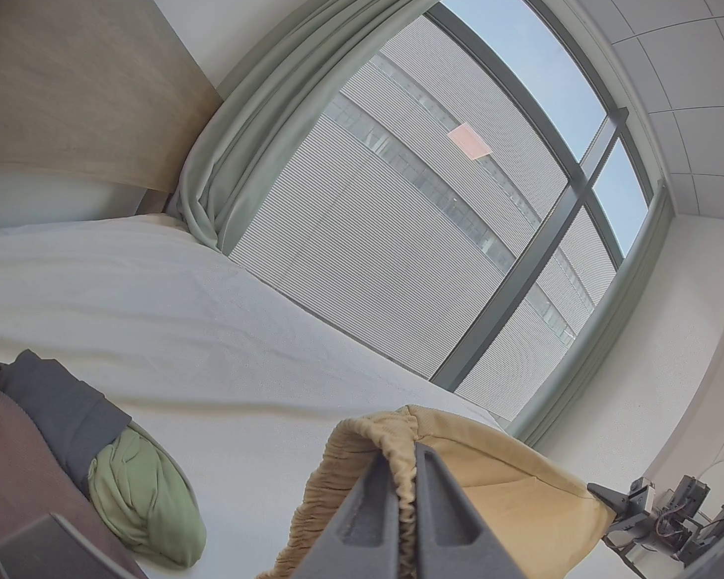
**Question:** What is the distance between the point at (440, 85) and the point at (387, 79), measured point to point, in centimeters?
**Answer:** Estimated: 27.5 centimeters.

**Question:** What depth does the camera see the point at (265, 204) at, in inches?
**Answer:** Estimated at 42.0 inches.

